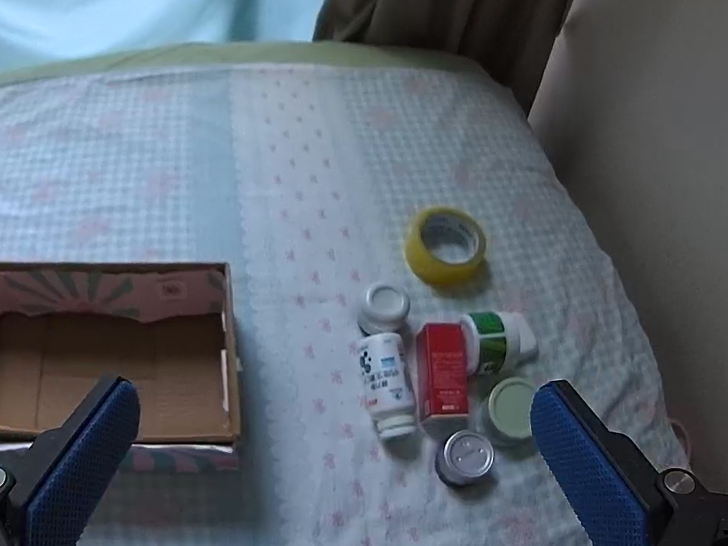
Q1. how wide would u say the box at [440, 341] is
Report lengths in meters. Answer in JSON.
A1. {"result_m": 0.051}

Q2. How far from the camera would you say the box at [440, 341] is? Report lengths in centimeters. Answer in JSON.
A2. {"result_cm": 47.1}

